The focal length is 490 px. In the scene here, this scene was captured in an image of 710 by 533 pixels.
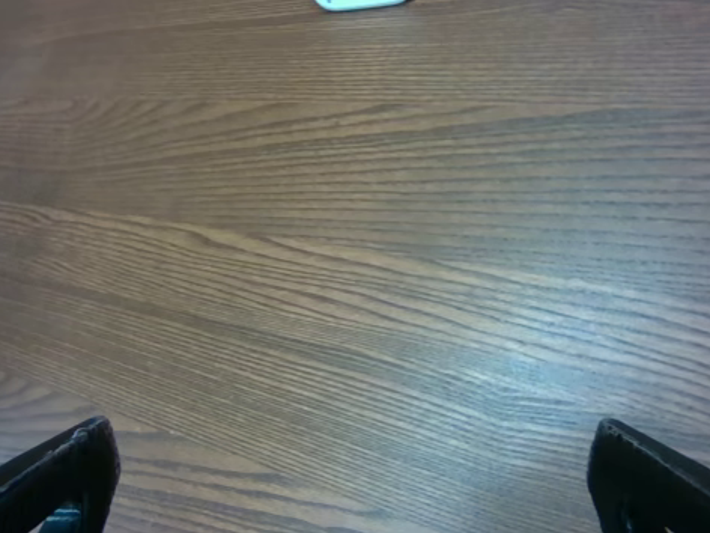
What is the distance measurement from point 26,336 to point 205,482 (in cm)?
24.1

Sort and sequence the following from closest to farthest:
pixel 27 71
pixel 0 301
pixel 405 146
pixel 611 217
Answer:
pixel 611 217, pixel 405 146, pixel 0 301, pixel 27 71

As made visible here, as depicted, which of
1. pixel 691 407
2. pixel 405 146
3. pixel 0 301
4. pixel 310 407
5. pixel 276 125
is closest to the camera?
pixel 691 407

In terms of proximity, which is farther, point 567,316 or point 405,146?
point 405,146

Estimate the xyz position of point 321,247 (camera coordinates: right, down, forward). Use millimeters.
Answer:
(-25, -14, 367)

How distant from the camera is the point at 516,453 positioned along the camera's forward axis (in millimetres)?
283

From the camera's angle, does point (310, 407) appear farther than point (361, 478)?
Yes

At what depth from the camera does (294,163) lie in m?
0.398

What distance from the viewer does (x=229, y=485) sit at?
33.7 cm

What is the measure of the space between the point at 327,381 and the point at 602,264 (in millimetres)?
192

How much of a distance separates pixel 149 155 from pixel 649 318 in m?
0.427

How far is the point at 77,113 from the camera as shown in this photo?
1.692 ft

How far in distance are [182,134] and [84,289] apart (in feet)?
0.549

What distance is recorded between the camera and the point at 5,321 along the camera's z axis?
0.461 m

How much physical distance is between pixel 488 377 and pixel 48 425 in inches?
14.32

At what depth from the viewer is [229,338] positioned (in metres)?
0.371

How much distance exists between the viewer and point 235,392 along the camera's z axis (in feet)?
1.169

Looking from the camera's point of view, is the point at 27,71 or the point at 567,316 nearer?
the point at 567,316

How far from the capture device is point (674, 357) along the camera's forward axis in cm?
27.1

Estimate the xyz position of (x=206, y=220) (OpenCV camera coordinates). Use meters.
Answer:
(-0.126, -0.039, 0.412)

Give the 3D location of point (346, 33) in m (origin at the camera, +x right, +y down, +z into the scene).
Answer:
(-0.007, -0.201, 0.419)

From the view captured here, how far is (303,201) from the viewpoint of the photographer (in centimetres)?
38.4

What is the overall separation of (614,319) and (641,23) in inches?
8.19
